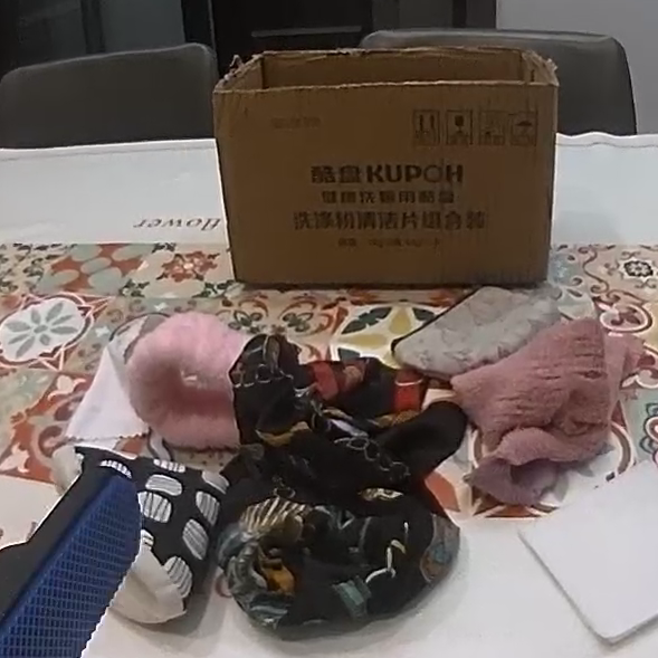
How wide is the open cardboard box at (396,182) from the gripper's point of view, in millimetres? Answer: ~230 mm
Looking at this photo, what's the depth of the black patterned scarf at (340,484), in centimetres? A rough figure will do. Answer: ~29 cm
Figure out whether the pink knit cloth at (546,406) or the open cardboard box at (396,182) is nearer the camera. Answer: the pink knit cloth
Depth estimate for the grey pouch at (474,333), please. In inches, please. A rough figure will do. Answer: ~17 in
